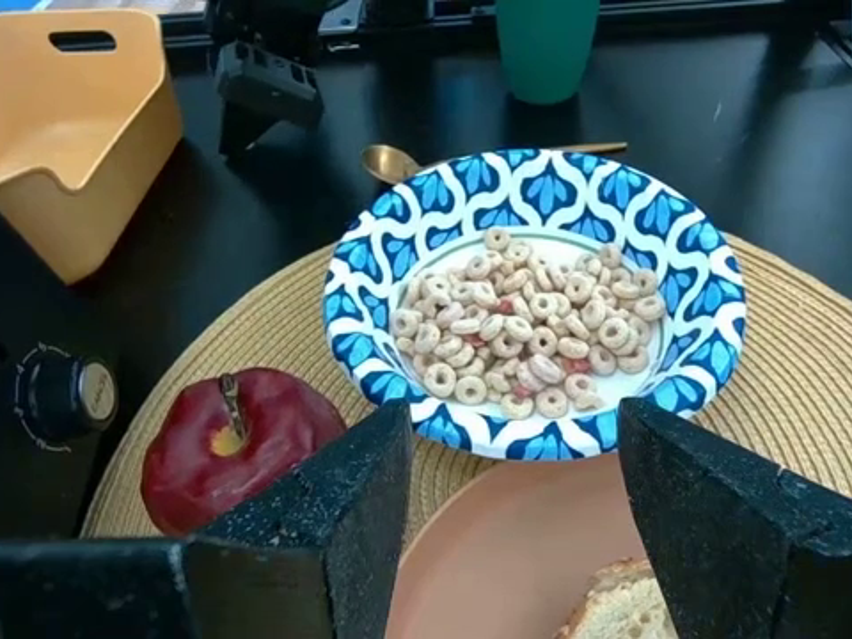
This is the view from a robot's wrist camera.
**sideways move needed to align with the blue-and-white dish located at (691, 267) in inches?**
3.7 inches to the right.

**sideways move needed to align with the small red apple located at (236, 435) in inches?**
3.1 inches to the left.

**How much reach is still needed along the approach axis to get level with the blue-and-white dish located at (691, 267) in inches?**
6.4 inches.

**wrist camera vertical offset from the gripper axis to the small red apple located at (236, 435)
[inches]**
1.3 inches down.

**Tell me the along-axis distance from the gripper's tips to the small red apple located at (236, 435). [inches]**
2.1 inches.

